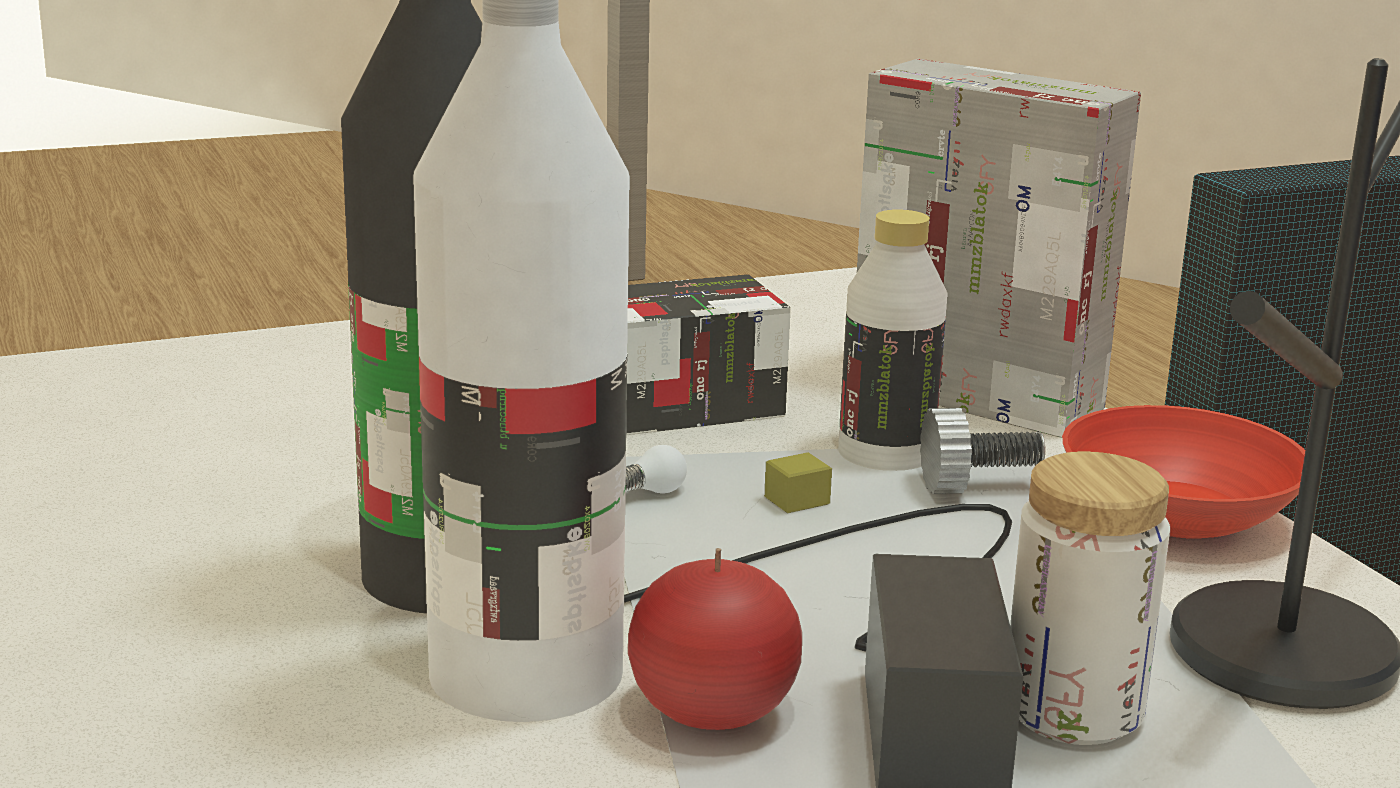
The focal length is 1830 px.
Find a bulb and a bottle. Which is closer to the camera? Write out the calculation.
Bulb: pixel (657, 470), depth ≈ 100.1 cm
Bottle: pixel (523, 380), depth ≈ 73.6 cm
Compare the depths: 73.6 < 100.1
Closer to the camera: bottle
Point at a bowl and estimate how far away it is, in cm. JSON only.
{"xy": [1199, 463], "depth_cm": 104.3}
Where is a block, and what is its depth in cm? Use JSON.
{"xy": [941, 674], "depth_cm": 71.8}
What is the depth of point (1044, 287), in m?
1.088
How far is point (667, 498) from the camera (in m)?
1.011
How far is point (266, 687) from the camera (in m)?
0.814
